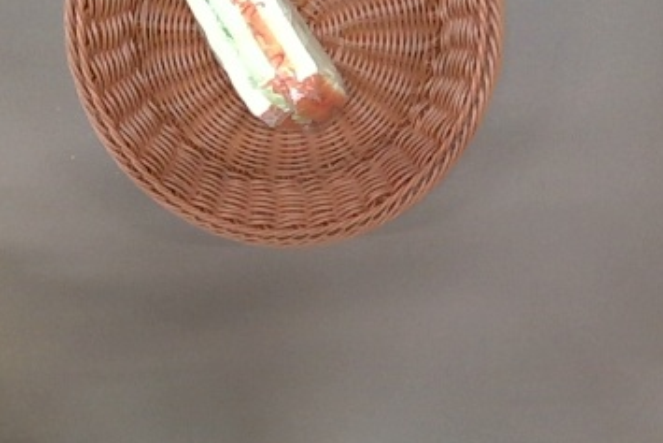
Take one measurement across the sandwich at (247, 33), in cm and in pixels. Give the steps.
Actual size ≈ 5.5 cm
Opposite edges: (217, 55), (290, 4)
Size in the image = √((290 − 217)² + (55 − 4)²) = 89 px
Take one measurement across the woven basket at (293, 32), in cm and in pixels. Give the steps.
Actual size ≈ 28.9 cm
Opposite edges: (68, 32), (501, 32)
Size in the image = 501 − 68 = 433 px
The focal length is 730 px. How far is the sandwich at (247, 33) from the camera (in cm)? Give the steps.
Distance from the camera = focal length × actual size / size in the image = 730 × 5.5 / 89 = 45.1 cm
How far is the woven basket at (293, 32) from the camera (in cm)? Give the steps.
Distance from the camera = focal length × actual size / size in the image = 730 × 28.9 / 433 = 48.7 cm
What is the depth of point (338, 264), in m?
0.61
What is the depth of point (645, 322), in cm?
62.6
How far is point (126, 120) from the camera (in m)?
0.52
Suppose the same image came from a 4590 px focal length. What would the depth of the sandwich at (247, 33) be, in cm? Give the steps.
Distance from the camera = focal length × actual size / size in the image = 4590 × 5.5 / 89 = 283.7 cm
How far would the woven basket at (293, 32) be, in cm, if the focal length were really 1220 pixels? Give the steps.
Distance from the camera = focal length × actual size / size in the image = 1220 × 28.9 / 433 = 81.4 cm
